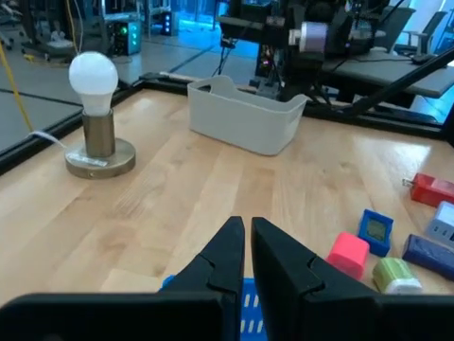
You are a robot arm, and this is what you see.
### Scrolling through this picture from its lower end, which of the red adapter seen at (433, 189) or the dark blue block seen at (425, 254) do you come across first?
The dark blue block.

### If this photo were flipped upside down, would the red adapter appear above the dark blue block seen at (425, 254)?
No.

### Does hugging the left side of the frame give less or more clearance from the red adapter than hugging the right side?
More.

